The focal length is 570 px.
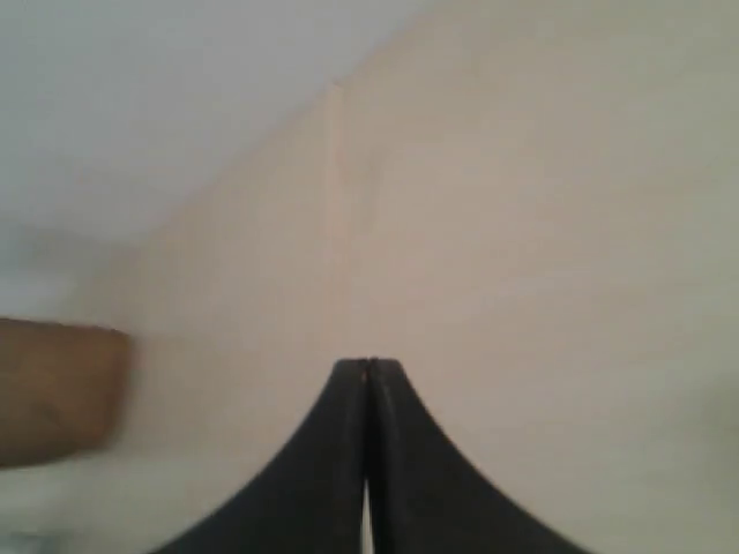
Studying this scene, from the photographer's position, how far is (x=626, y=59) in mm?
402

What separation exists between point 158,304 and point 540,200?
709 millimetres

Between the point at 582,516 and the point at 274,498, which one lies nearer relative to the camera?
the point at 274,498

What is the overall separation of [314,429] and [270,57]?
63.4 centimetres

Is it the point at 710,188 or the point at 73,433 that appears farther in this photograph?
the point at 73,433

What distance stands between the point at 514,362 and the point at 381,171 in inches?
10.35

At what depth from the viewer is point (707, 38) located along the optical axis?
36.0cm

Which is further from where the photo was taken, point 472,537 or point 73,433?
point 73,433

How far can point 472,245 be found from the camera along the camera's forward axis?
470mm

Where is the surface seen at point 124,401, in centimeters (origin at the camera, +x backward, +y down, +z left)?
(-89.9, 23.5, 38.2)

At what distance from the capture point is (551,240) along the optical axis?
41.3cm

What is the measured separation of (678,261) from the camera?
0.341 metres

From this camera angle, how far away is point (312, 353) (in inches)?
23.36

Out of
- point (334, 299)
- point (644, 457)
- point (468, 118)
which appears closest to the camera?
point (644, 457)

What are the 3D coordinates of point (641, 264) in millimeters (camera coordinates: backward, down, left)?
(-357, 8, -171)

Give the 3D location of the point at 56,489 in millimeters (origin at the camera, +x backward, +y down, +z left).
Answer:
(-1006, 418, 545)

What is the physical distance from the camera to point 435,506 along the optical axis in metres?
0.068

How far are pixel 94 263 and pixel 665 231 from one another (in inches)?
38.64

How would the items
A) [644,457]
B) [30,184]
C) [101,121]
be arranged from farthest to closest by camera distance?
1. [30,184]
2. [101,121]
3. [644,457]

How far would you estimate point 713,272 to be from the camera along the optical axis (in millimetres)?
324

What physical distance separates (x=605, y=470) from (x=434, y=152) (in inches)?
12.03

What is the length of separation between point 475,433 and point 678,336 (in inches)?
6.30

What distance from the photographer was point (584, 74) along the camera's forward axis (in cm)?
42.5
